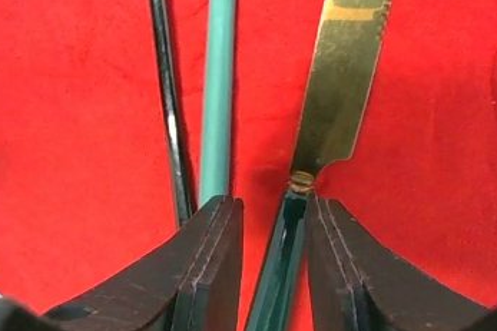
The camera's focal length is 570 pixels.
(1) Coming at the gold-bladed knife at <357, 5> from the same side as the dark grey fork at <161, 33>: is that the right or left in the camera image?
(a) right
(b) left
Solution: b
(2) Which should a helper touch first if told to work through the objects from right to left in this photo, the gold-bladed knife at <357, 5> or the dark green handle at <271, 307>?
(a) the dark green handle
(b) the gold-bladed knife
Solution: b
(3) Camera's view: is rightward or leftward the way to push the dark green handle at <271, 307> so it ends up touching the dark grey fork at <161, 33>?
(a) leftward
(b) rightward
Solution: a
